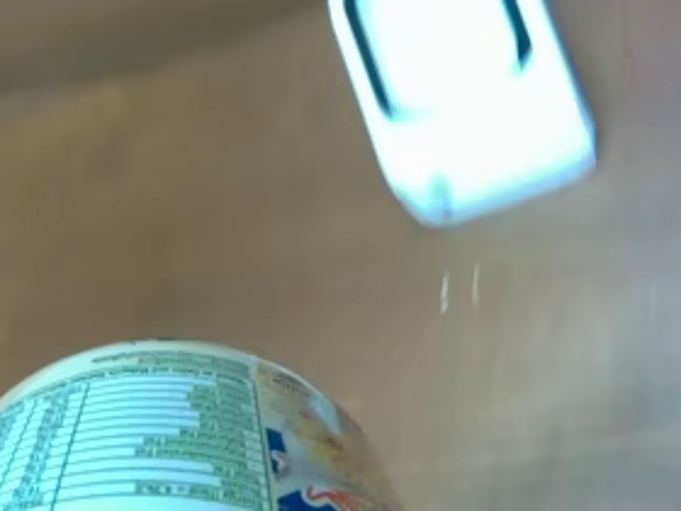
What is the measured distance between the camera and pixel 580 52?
1.446ft

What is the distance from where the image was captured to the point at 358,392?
44.4 cm

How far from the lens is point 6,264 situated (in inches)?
24.10

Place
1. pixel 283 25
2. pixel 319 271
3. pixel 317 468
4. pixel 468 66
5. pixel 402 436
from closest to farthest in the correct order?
pixel 317 468, pixel 468 66, pixel 402 436, pixel 319 271, pixel 283 25

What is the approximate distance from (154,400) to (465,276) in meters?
0.356

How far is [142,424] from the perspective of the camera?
84mm

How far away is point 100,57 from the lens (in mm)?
641

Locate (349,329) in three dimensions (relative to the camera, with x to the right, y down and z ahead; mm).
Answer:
(3, 42, 457)

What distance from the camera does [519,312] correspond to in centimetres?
41.7

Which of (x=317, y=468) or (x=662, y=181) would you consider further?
(x=662, y=181)

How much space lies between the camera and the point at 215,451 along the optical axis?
8.2cm

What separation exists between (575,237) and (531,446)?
103 millimetres

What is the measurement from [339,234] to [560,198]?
0.120 metres

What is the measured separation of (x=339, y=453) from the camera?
9.4 centimetres

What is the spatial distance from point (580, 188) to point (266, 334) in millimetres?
186

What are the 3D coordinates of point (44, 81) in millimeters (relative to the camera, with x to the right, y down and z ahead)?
(-267, -160, 692)

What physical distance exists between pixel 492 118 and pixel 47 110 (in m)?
0.408

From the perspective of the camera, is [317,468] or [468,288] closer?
[317,468]

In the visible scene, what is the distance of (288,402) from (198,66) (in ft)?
1.645

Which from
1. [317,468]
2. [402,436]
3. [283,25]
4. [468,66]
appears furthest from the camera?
[283,25]

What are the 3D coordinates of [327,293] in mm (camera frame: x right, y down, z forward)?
(-9, 22, 470)

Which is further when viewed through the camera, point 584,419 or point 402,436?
point 402,436

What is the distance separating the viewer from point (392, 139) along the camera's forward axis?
1.301ft
